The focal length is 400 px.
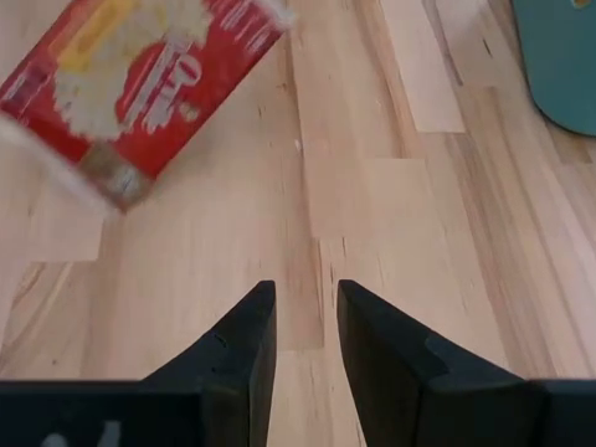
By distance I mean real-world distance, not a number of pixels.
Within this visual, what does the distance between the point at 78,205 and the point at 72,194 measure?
0.034 ft

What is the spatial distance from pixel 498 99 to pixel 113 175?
0.31 meters

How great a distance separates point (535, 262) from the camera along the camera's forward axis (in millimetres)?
281

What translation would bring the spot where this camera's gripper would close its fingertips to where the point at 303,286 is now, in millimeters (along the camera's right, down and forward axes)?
(0, 20, 143)

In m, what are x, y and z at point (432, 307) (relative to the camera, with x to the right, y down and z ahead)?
(0.084, 0.052, 0.257)

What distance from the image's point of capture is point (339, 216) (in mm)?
280

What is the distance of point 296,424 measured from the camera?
0.708 feet

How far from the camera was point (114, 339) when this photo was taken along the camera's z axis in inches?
8.81

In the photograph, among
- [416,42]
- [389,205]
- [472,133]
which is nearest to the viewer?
[389,205]

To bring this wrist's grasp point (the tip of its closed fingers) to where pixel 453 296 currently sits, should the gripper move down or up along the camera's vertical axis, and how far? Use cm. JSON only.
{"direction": "down", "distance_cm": 2.7}

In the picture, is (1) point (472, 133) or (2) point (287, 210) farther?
(1) point (472, 133)

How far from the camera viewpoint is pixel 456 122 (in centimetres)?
33.4

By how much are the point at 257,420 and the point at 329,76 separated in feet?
1.04

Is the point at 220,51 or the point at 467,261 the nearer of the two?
the point at 220,51

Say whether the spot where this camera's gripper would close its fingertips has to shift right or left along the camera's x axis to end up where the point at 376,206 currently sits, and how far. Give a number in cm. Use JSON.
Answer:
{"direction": "right", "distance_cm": 5.1}

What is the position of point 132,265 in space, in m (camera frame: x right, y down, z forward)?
(-0.104, 0.026, 0.245)

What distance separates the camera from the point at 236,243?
0.26 m

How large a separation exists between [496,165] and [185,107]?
234 millimetres

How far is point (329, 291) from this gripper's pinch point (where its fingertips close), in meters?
0.15

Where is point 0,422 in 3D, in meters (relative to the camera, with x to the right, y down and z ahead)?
(-0.026, 0.018, 0.034)

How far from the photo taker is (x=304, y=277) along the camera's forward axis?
25.6 cm

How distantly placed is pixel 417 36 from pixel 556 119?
5.49 inches

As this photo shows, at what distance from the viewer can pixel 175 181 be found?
277 millimetres

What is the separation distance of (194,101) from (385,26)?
9.22 inches

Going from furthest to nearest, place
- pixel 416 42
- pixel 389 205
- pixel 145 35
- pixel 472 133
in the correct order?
pixel 416 42, pixel 472 133, pixel 389 205, pixel 145 35

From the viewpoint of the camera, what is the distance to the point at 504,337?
0.25 metres

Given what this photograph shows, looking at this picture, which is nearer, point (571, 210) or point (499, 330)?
point (499, 330)
